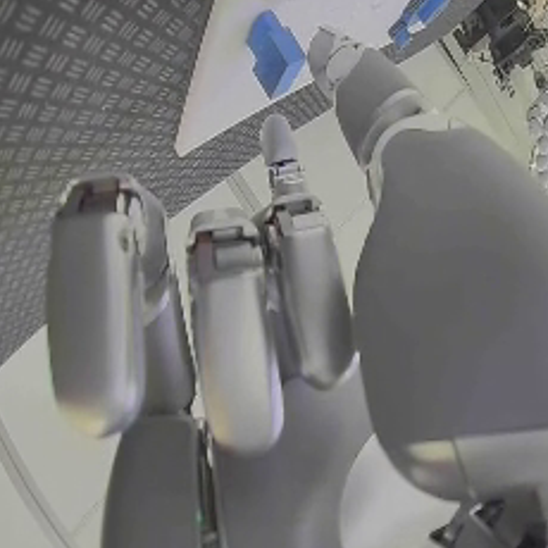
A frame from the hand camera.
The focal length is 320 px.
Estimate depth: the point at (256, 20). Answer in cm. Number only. 12.4
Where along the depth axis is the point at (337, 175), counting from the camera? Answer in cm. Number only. 121.8
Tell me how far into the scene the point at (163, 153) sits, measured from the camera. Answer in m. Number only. 0.198
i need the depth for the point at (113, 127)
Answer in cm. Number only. 13.7
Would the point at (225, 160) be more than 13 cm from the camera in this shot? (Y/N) Y
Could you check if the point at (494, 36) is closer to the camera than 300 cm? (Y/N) Y
